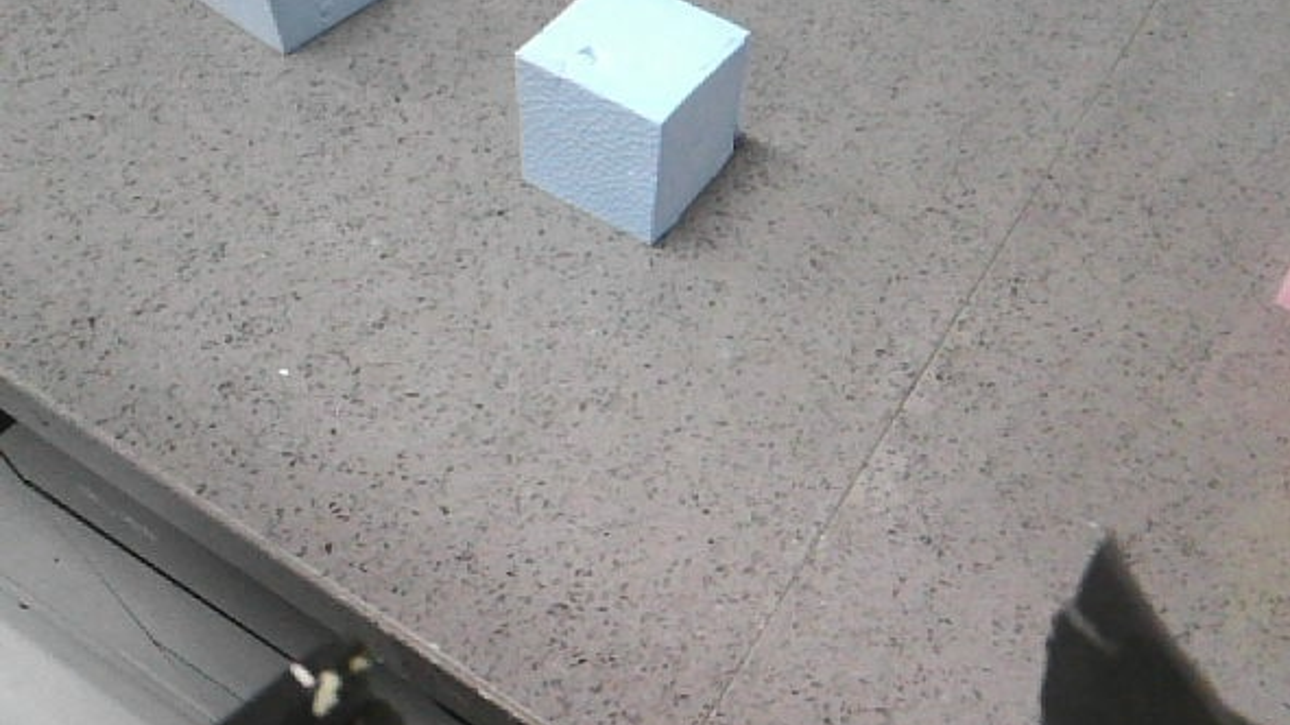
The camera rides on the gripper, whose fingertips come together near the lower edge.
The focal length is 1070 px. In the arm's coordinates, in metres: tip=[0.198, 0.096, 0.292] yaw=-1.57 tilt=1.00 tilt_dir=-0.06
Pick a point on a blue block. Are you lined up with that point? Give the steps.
Blue block: at (627, 81)
Going straight down, the gripper lands: below the picture
Offset right in the picture ~ -0.015 m
Offset up in the picture ~ 0.263 m
Picture right, in the arm's axes = (cos(yaw), sin(yaw)) = (cos(-1.57), sin(-1.57)) = (0.001, -1.000)
Picture up, in the arm's axes = (-sin(yaw), cos(yaw)) = (1.000, 0.001)
Move = offset right * picture right + offset up * picture up = -0.015 * (0.001, -1.000) + 0.263 * (1.000, 0.001) = (0.263, 0.015) m
New position = tip + move = (0.198, 0.096) + (0.263, 0.015) = (0.461, 0.111) m
Distance to move = sqrt(0.263**2 + 0.015**2) = 0.263 m
Lined up (within 0.02 m)? 0.263 >= 0.02, so no
